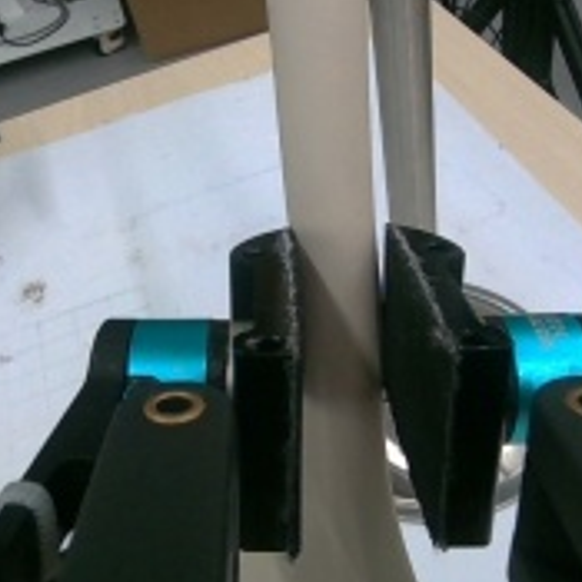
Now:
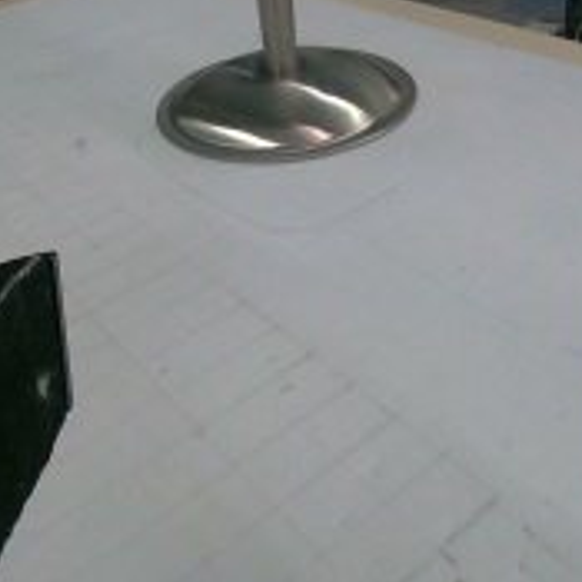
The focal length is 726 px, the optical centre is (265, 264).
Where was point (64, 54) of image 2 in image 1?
[230, 210]
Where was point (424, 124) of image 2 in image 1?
hidden
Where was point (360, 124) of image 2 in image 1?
hidden
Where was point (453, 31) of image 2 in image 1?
out of view
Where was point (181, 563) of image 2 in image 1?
out of view
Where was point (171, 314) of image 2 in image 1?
out of view
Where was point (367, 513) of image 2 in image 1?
out of view
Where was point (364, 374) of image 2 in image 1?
out of view
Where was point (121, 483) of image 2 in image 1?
out of view
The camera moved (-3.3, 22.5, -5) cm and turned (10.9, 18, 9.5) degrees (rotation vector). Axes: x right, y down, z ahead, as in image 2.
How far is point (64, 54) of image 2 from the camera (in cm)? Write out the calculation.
In image 1: (230, 210)
Lens distortion: small
With the camera's turn undone = (230, 210) rotated by (-10.9, -18, -9.5) degrees = (-8, 377)
Disparity in y = 377 - 54 = 323 px
Pixels from centre = 377 - 264 = 113 px
Depth = (focal length * move down - pixels from centre * move ahead) / disparity = (726 * 22.5 - 113 * (-5)) / 323 = (16335 - (-565)) / 323 = 16900 / 323 = 52.3 cm
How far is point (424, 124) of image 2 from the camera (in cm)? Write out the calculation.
In image 1: hidden, so can't triangulate
Estimated depth ≈ 37.4 cm
